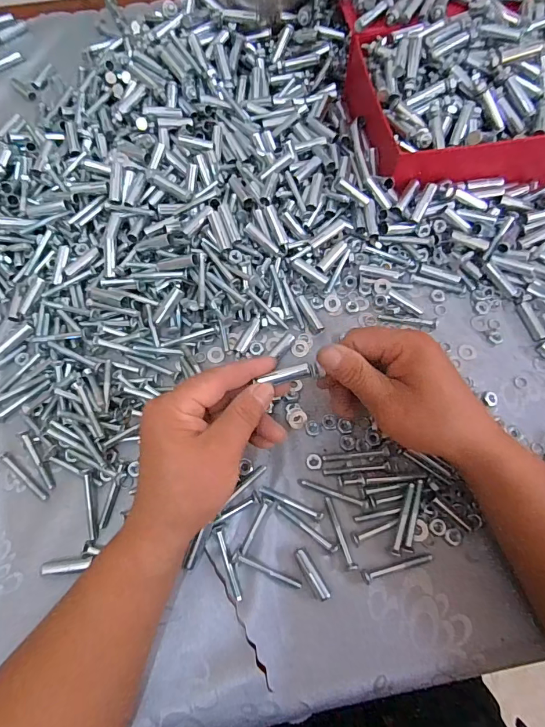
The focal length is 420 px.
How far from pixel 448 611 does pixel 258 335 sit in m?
0.274

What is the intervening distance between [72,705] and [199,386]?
19.4 cm

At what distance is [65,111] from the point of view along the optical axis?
1.570 feet

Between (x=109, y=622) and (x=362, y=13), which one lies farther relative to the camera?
(x=362, y=13)

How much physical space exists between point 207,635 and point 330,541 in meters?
0.113

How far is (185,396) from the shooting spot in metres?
0.269

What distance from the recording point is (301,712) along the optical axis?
29.4 centimetres

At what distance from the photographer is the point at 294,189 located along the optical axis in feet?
1.353

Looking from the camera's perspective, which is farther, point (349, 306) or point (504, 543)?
point (349, 306)

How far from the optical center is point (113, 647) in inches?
9.84

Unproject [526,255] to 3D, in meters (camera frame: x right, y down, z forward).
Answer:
(0.244, -0.104, 0.402)

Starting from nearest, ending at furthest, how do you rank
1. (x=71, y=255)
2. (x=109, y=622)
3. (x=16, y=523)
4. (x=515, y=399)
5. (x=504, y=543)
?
(x=109, y=622) → (x=504, y=543) → (x=16, y=523) → (x=515, y=399) → (x=71, y=255)

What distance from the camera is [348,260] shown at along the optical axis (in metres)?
0.422

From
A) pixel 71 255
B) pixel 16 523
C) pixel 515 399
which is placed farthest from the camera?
pixel 71 255

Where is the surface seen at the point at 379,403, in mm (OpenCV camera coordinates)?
(73, 27, 285)

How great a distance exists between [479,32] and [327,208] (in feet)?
0.759

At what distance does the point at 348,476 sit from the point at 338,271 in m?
0.197

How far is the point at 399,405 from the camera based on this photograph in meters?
0.279

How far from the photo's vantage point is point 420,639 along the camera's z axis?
1.012 feet

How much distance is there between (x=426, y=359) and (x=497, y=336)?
0.542 ft

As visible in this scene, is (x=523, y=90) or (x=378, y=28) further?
(x=378, y=28)

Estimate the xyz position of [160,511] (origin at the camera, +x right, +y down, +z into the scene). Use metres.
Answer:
(-0.068, 0.090, 0.255)

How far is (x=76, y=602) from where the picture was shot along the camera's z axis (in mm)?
257
